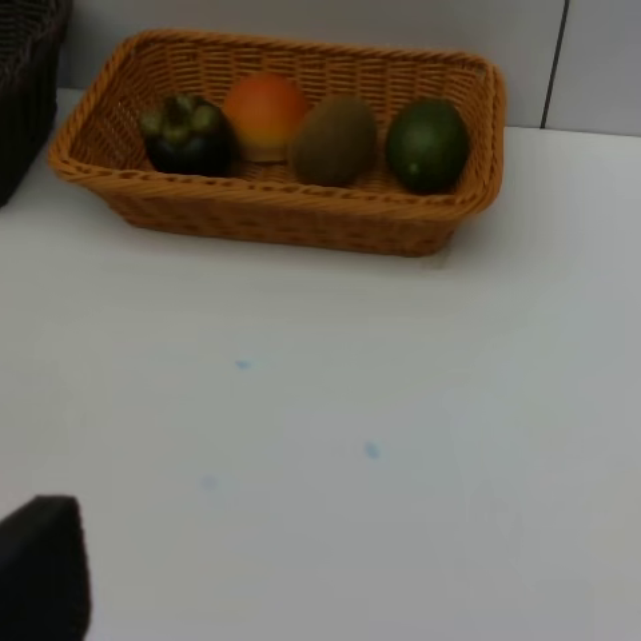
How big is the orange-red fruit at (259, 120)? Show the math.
Actual size: about 6.7 cm
Opposite edges: (243, 155), (280, 75)
Apparent size = sqrt((280 - 243)^2 + (155 - 75)^2) = 88 px
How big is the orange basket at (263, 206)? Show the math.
Actual size: about 29.5 cm
Opposite edges: (64, 125), (500, 159)
Apparent size = sqrt((500 - 64)^2 + (159 - 125)^2) = 437 px
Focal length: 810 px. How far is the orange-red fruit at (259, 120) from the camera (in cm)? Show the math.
Distance from the camera = focal length * actual size / apparent size = 810 * 6.7 / 88 = 61.7 cm
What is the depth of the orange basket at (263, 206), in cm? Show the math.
Distance from the camera = focal length * actual size / apparent size = 810 * 29.5 / 437 = 54.7 cm
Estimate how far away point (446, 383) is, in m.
0.499
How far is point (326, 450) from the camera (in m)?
0.463
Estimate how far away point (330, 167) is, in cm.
59.0
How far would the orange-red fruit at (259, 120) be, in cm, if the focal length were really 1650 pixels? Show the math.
Distance from the camera = focal length * actual size / apparent size = 1650 * 6.7 / 88 = 125.6 cm
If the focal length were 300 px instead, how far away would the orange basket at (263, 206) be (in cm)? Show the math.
Distance from the camera = focal length * actual size / apparent size = 300 * 29.5 / 437 = 20.3 cm
